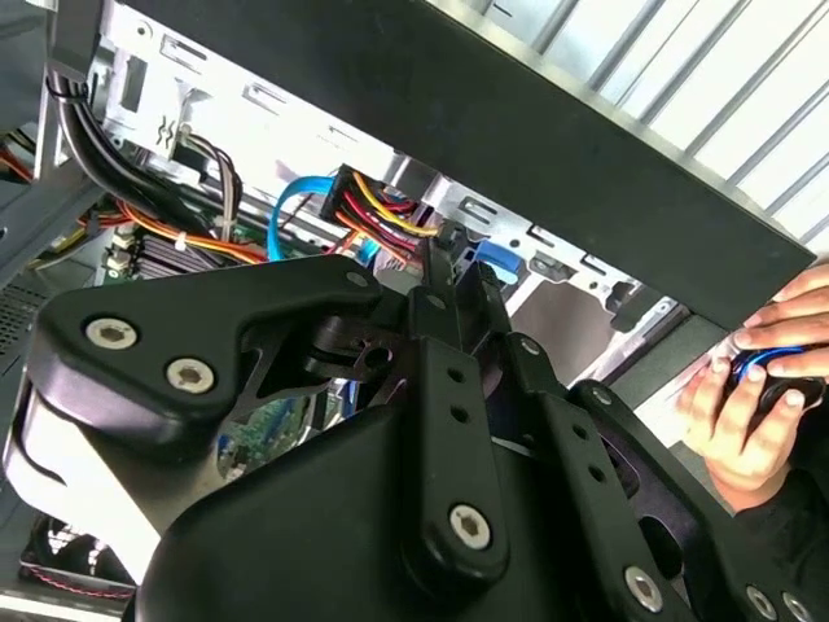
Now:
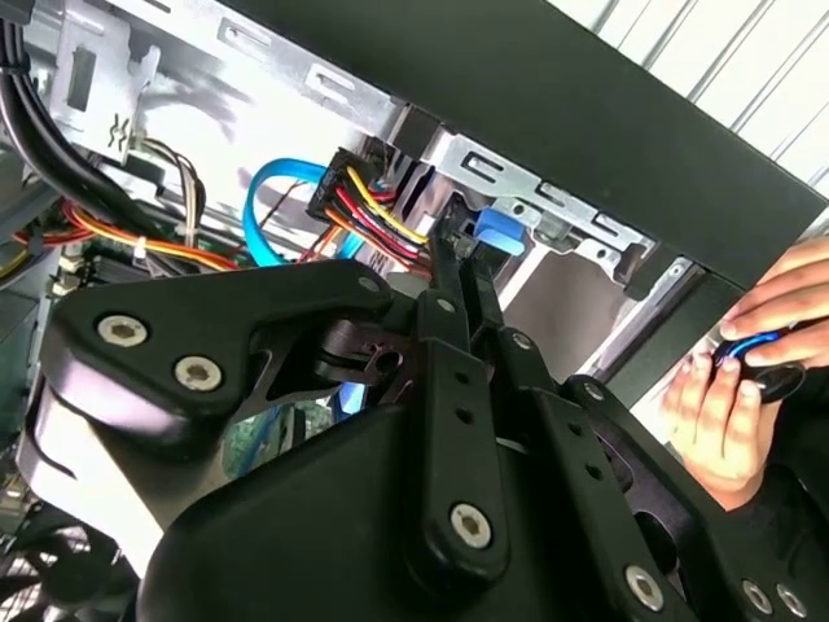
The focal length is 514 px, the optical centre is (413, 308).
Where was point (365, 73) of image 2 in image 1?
[370, 129]
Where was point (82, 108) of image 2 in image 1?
[134, 109]
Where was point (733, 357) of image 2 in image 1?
[755, 364]
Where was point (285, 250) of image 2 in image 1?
[319, 238]
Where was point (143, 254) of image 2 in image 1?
[183, 247]
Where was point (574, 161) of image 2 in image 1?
[562, 210]
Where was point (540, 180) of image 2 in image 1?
[531, 224]
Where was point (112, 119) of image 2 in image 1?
[160, 120]
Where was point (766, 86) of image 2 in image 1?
[811, 98]
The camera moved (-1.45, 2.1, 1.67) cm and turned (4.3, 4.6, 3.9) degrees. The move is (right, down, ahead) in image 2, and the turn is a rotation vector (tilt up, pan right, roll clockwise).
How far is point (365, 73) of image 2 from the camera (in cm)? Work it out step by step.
In image 1: (370, 129)
Lens distortion: small
Without the rotation = (370, 129) rotated by (-4.3, -4.6, -3.9) degrees = (319, 174)
Shift in y = 174 − 73 = 101 px
Pixels from centre = 174 − 308 = -134 px
Depth = (focal length × move down − pixels from centre × move ahead) ÷ shift = (514 × 2.1 − (-134) × 1.67) ÷ 101 = (1079.4 − (-223.78)) ÷ 101 = 1303.18 ÷ 101 = 12.9 cm
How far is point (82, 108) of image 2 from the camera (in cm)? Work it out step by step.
In image 1: (134, 109)
Lens distortion: small
Without the rotation = (134, 109) rotated by (-4.3, -4.6, -3.9) degrees = (74, 165)
Shift in y = 165 − 108 = 57 px
Pixels from centre = 165 − 308 = -143 px
Depth = (focal length × move down − pixels from centre × move ahead) ÷ shift = (514 × 2.1 − (-143) × 1.67) ÷ 57 = (1079.4 − (-238.81)) ÷ 57 = 1318.21 ÷ 57 = 23.1 cm
